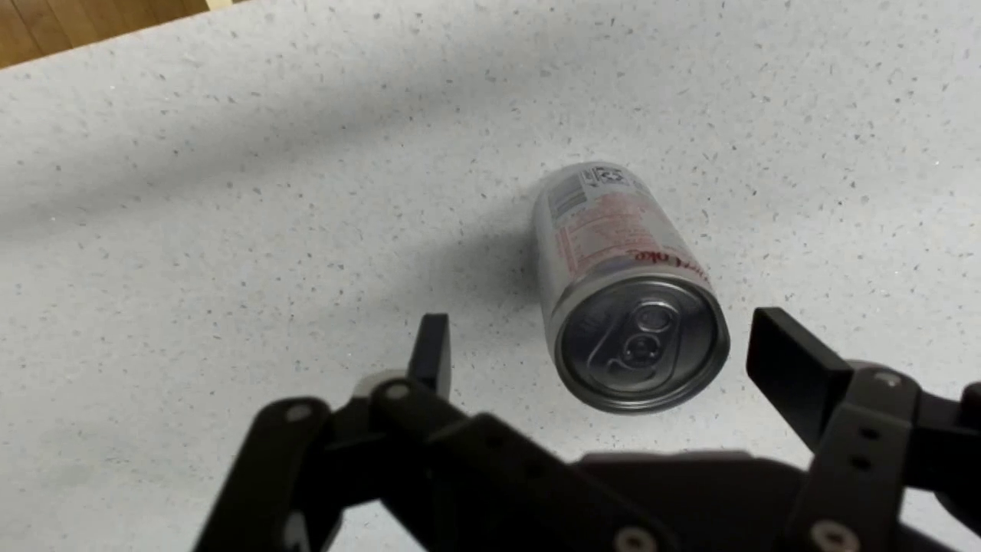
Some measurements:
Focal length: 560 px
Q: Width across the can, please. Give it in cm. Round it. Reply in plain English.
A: From the image, the width of the can is estimated at 5 cm.
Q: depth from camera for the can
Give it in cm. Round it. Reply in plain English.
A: From the viewpoint of this photo, the can is 17 cm away.
